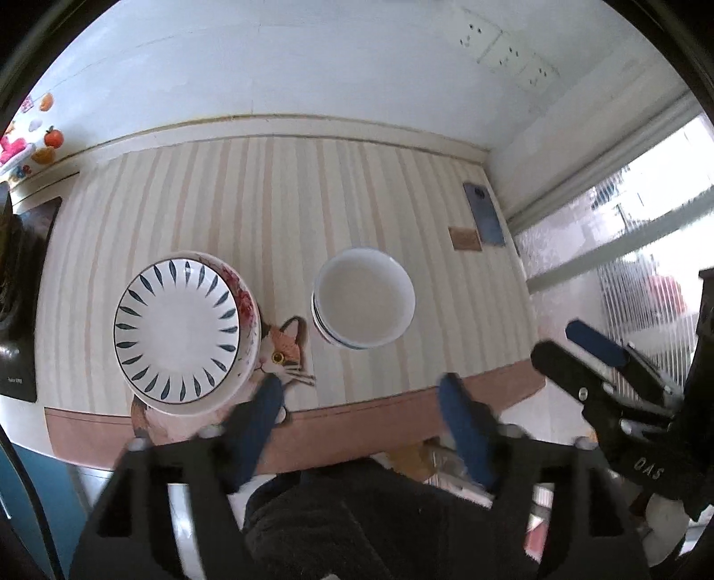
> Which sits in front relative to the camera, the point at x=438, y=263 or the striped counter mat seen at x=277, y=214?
The striped counter mat seen at x=277, y=214.
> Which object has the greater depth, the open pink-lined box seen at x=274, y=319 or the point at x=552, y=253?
This image doesn't seem to have an open pink-lined box in it.
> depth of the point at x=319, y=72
0.326 m.
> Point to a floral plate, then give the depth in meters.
x=246, y=297, 0.309 m
